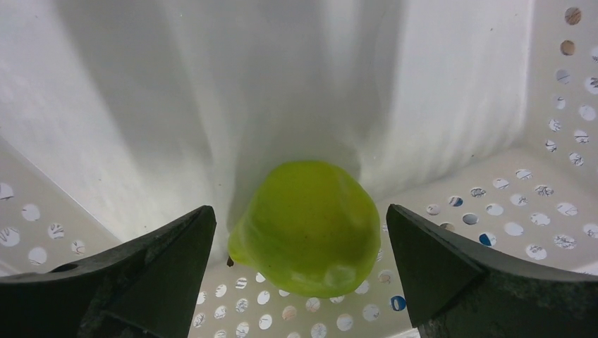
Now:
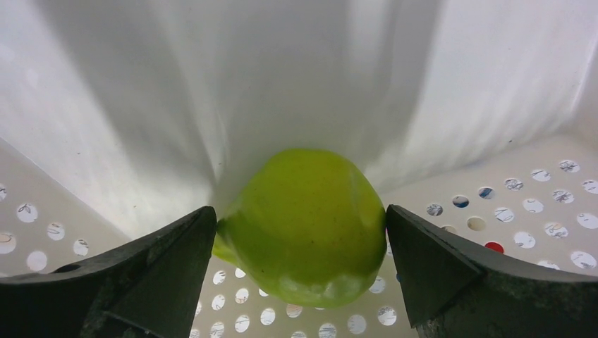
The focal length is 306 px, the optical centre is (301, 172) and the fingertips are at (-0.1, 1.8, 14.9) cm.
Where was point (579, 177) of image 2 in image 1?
[532, 183]
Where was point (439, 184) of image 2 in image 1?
[414, 196]
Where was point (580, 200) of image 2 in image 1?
[533, 202]
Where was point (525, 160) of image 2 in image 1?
[487, 171]
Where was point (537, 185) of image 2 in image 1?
[497, 192]
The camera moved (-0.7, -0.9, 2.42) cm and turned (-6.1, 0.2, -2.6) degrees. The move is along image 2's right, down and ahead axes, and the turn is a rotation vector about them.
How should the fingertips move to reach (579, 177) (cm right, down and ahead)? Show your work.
In image 1: (532, 183)
Lens distortion: small
Corrected for the turn = (532, 183) rotated by (6.1, -0.2, 2.6) degrees = (530, 161)
Disparity in x = 530 − 579 = -49 px
Pixels from centre = 530 − 301 = 229 px
Depth = (focal length × move right − pixels from centre × move ahead) / disparity = (306 × (-0.7) − 229 × 2.42) / (-49) = (-214.2 − 554.18) / (-49) = -768.38 / (-49) = 15.7 cm
Right of the camera = (x − centre x) × depth / focal length = (579 − 301) × 15.7 / 306 = 14.3 cm
Down from the camera = (y − centre y) × depth / focal length = (177 − 172) × 15.7 / 306 = 0.3 cm
Offset = (right, down, depth) − fingertips = (14.3, 0.3, 15.7) − (-0.1, 1.8, 14.9) = (14.4, -1.5, 0.8) cm
Between the fingers? no
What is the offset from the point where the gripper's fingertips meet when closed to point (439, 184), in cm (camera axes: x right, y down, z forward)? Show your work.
In image 1: (414, 196)
Lens distortion: small
Corrected for the turn = (414, 196) rotated by (6.1, -0.2, 2.6) degrees = (412, 168)
Disparity in x = 412 − 439 = -27 px
Pixels from centre = 412 − 301 = 111 px
Depth = (focal length × move right − pixels from centre × move ahead) / disparity = (306 × (-0.7) − 111 × 2.42) / (-27) = (-214.2 − 268.62) / (-27) = -482.82 / (-27) = 17.9 cm
Right of the camera = (x − centre x) × depth / focal length = (439 − 301) × 17.9 / 306 = 8.1 cm
Down from the camera = (y − centre y) × depth / focal length = (184 − 172) × 17.9 / 306 = 0.7 cm
Offset = (right, down, depth) − fingertips = (8.1, 0.7, 17.9) − (-0.1, 1.8, 14.9) = (8.2, -1.1, 3.0) cm
Between the fingers? no
